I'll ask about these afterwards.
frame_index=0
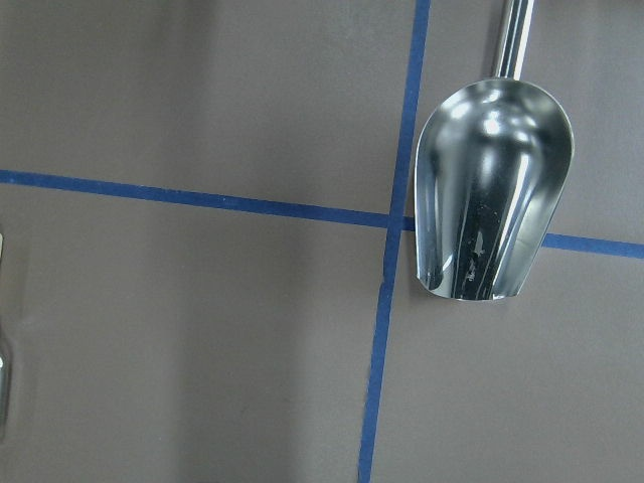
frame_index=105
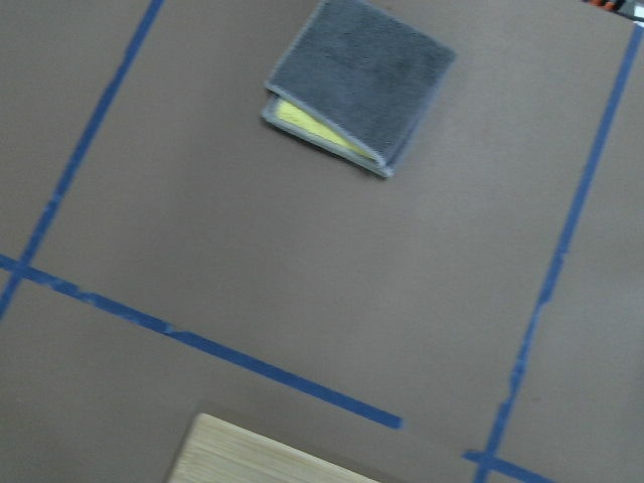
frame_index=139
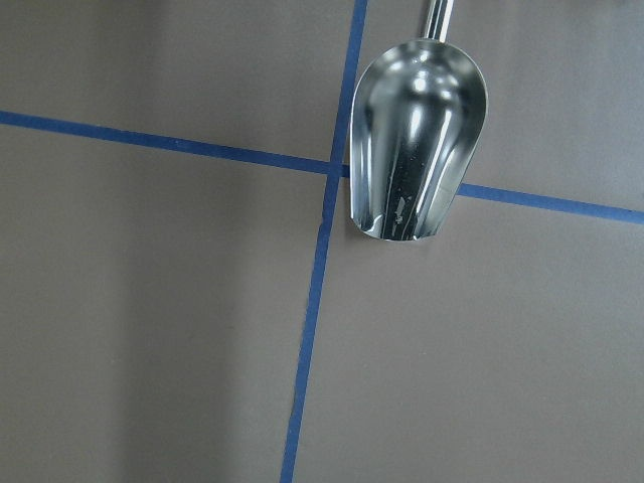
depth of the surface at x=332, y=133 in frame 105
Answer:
That's 378 millimetres.
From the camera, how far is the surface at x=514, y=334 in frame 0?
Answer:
331 millimetres, roughly.
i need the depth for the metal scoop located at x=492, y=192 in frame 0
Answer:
About 301 millimetres from the camera.
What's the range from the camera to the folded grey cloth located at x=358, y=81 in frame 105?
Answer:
The depth is 382 millimetres.
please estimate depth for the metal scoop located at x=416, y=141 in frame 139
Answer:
The metal scoop located at x=416, y=141 in frame 139 sits about 340 millimetres away.
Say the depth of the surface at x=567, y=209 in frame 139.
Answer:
The depth is 378 millimetres.
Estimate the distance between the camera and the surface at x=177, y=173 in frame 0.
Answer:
I'd say 341 millimetres.
